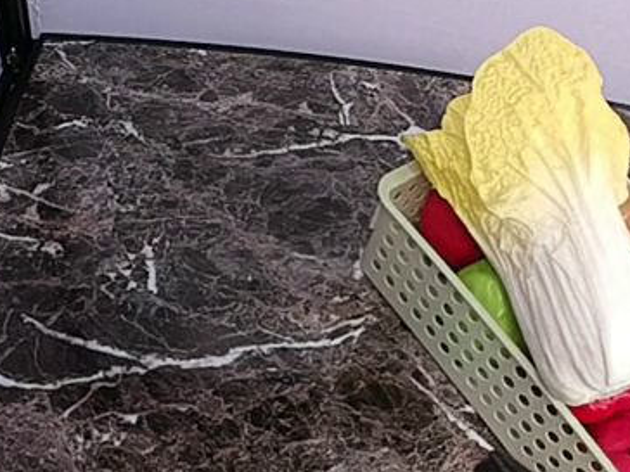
Need the closer of the surface at 144,350 and the surface at 575,438 to the camera.
Answer:
The surface at 575,438 is in front.
In this picture, how far from the camera is the surface at 222,312 (centimetres)?
Answer:
It's roughly 38.9 cm from the lens.
How much farther than the surface at 57,232 is the surface at 239,52 from the camera (centimetres)?
Answer:
About 15.4 cm.
Is it the surface at 279,336 or the surface at 599,40 that's farther from the camera?
Answer:
That's the surface at 599,40.
